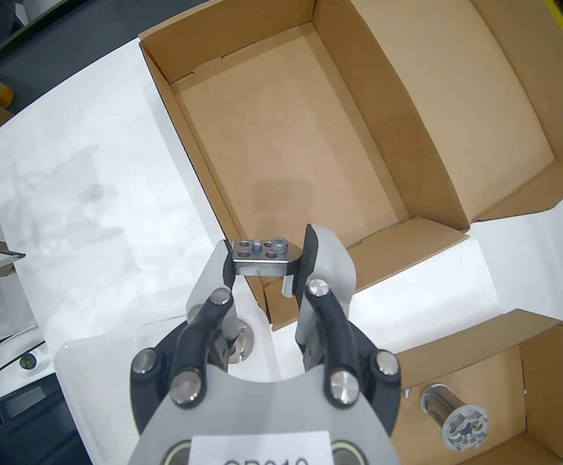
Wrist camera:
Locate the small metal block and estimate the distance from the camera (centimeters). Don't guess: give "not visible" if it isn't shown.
<258, 257>, 12 cm
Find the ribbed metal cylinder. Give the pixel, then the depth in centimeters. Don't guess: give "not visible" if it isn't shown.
<457, 420>, 20 cm
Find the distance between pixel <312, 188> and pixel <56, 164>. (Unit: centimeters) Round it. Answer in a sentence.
Measured point to point, pixel <312, 188> and pixel <56, 164> are 35 cm apart.
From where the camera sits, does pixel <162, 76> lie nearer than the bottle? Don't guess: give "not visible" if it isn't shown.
not visible
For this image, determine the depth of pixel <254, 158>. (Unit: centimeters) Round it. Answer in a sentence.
The range from the camera to pixel <254, 158> is 27 cm.
